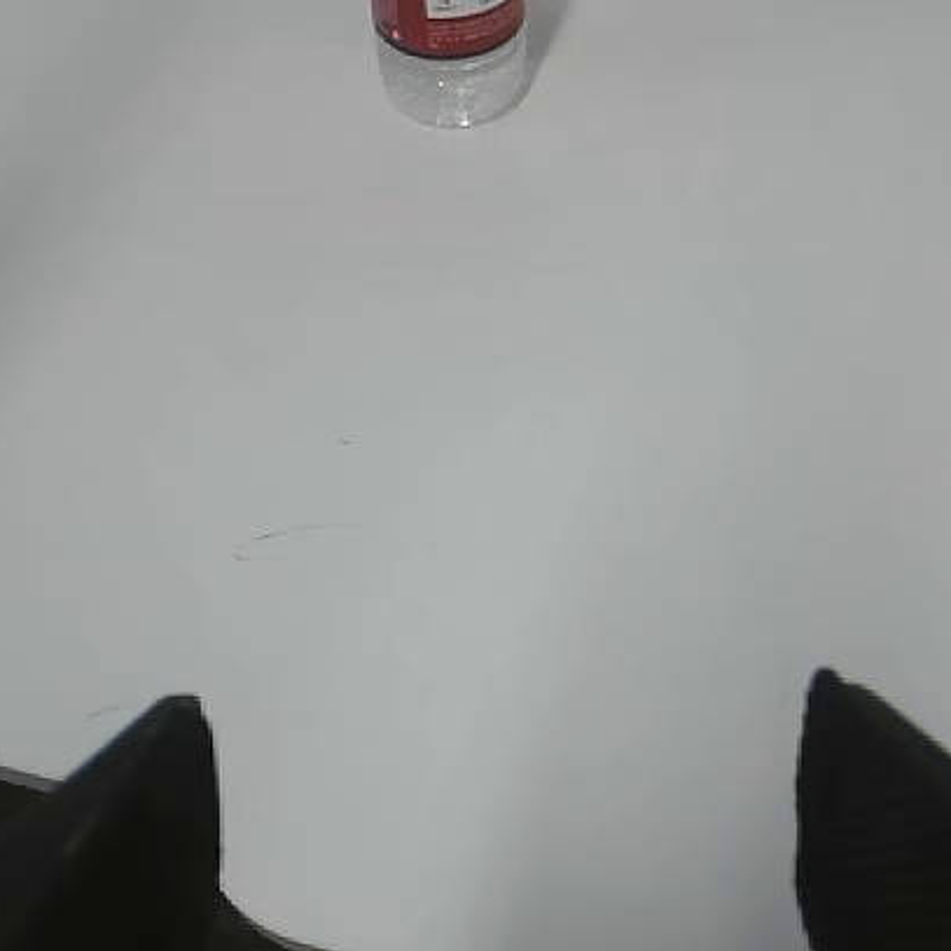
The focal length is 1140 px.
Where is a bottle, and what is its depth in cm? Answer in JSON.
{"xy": [452, 57], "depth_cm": 44.2}
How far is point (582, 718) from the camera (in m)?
0.334
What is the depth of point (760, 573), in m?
0.359
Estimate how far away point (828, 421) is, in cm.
39.1
